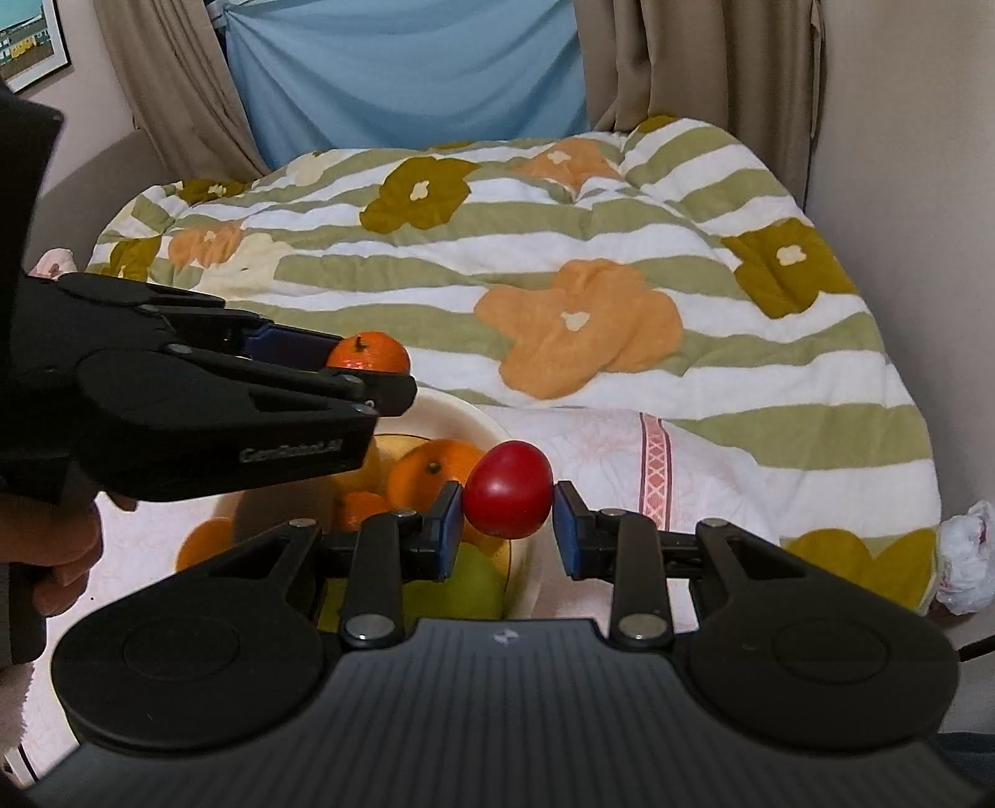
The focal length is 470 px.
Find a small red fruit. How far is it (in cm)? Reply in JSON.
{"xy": [509, 489], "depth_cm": 13.3}
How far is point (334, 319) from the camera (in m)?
0.699
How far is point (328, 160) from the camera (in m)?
1.087
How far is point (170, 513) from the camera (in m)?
0.271
